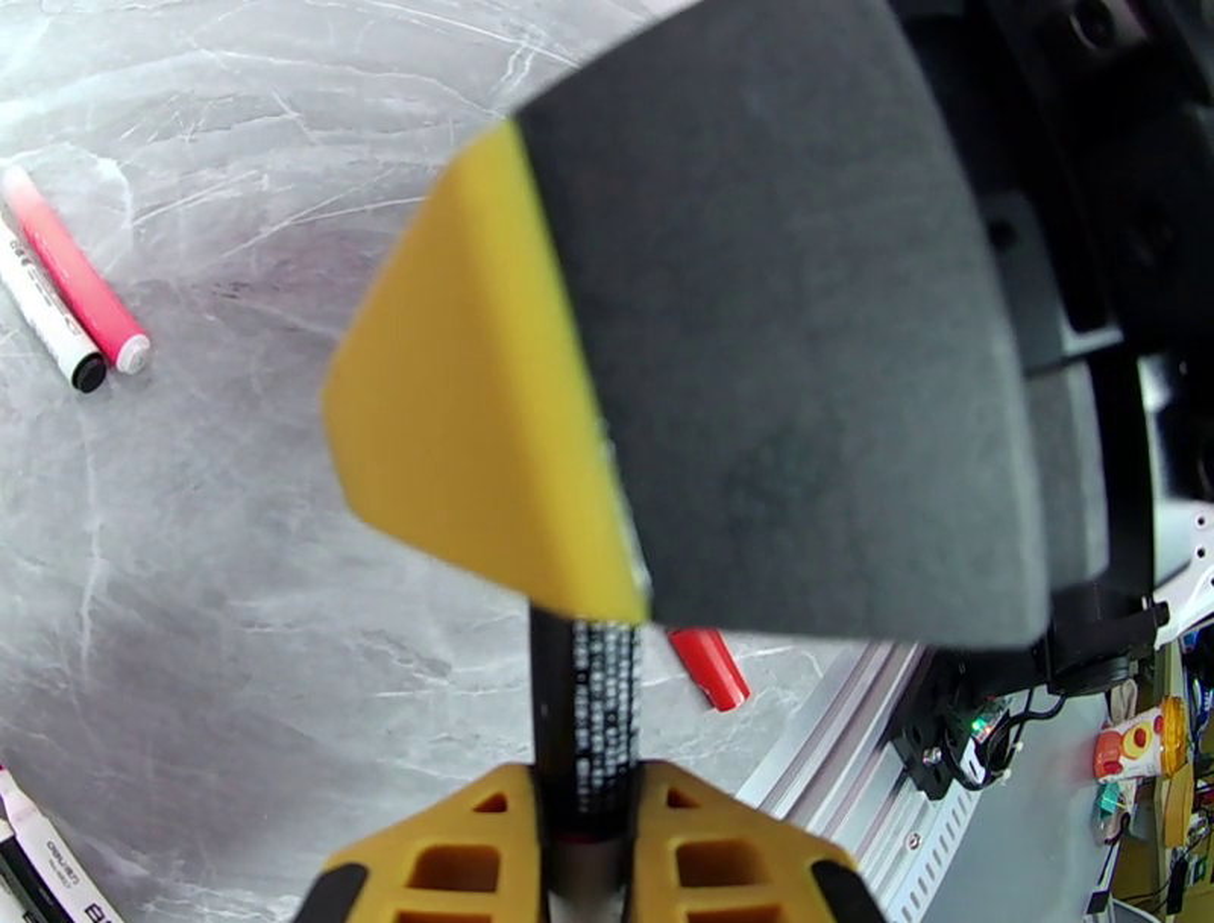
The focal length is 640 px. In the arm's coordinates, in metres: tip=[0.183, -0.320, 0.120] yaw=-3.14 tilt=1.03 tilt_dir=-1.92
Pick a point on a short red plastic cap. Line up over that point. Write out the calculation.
Short red plastic cap: pixel (709, 668)
Where the gripper would land: (417, 772)
Gap right in the image ≈ 0.110 m
Gap up in the image ≈ 0.043 m
Image right, in the arm's axes = (cos(yaw), sin(yaw)) = (cos(-3.14), sin(-3.14)) = (-1.000, -0.002)
Image up, in the arm's axes = (-sin(yaw), cos(yaw)) = (0.002, -1.000)
Move = gap right · image right + gap up · image up = 0.110 · (-1.000, -0.002) + 0.043 · (0.002, -1.000) = (-0.110, -0.043) m
Goal = tip + move = (0.183, -0.320) + (-0.110, -0.043) = (0.073, -0.363) m
Length of the move = √((-0.110)² + (-0.043)²) = 0.118 m
Already lined up (within 0.02 m)? 0.118 ≥ 0.02, so no
